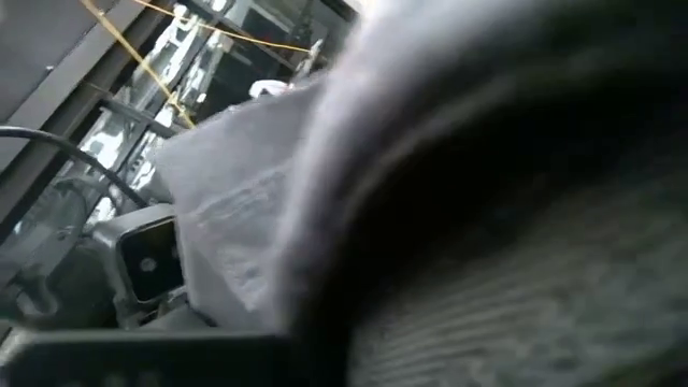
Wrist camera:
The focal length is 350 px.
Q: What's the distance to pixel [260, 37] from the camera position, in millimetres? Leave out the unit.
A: 3715
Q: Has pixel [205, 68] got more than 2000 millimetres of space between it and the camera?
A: Yep.
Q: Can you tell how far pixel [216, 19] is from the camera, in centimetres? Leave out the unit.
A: 350.0
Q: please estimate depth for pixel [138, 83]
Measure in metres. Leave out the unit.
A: 3.065
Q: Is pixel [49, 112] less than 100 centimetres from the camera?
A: Nope.
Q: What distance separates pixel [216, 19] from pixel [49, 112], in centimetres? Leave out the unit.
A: 180.5
